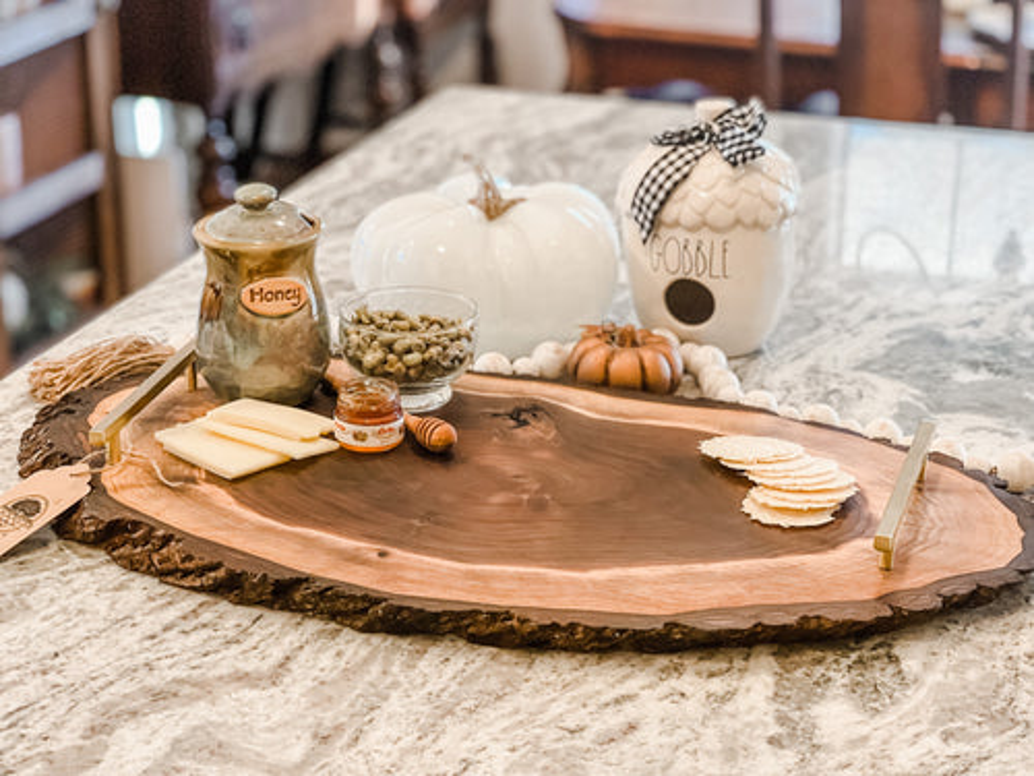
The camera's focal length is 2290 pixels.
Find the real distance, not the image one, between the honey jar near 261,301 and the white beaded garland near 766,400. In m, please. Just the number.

0.40

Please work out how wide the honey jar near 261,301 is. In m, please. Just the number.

0.09

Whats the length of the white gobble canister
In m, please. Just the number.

0.20

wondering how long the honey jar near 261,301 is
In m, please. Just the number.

0.16

